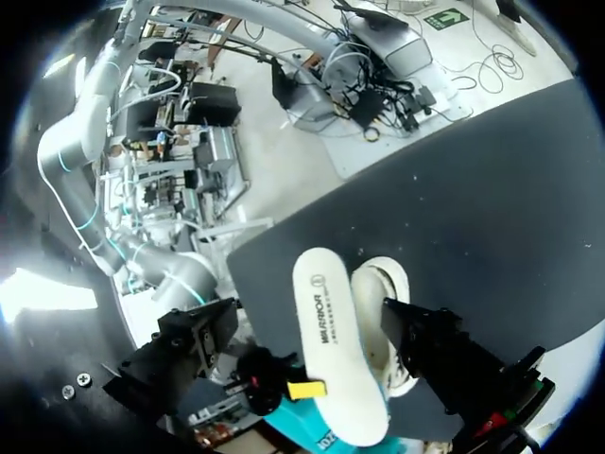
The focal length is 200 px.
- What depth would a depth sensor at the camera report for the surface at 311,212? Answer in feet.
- 1.2 feet
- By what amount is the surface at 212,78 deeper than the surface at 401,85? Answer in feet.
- 4.9 feet
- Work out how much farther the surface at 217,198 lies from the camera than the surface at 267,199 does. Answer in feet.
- 1.9 feet
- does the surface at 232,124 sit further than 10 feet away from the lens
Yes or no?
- No
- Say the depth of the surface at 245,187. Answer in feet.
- 6.0 feet
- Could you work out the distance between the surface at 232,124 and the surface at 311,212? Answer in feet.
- 6.8 feet
